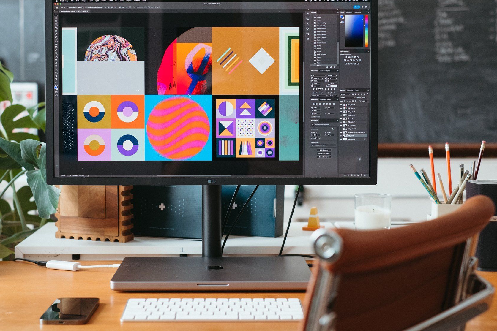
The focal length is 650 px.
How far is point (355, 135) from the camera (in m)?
1.21
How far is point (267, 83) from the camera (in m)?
1.20
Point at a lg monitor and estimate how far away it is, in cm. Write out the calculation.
Location: (211, 102)
Edges: (47, 104), (376, 102)
Apparent size = √((376 - 47)² + (104 - 102)²) = 329 px
Real size ≈ 60.6 cm
Depth = focal length × real size / apparent size = 650 × 60.6 / 329 = 119.7 cm
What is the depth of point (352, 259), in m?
0.73
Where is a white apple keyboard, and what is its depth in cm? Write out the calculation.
Location: (213, 310)
Edges: (124, 311), (302, 308)
Apparent size = √((302 - 124)² + (311 - 308)²) = 178 px
Real size ≈ 28.2 cm
Depth = focal length × real size / apparent size = 650 × 28.2 / 178 = 103.0 cm
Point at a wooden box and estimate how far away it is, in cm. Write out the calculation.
Location: (95, 213)
Edges: (56, 212), (132, 213)
Apparent size = √((132 - 56)² + (213 - 212)²) = 76 px
Real size ≈ 15.3 cm
Depth = focal length × real size / apparent size = 650 × 15.3 / 76 = 130.9 cm
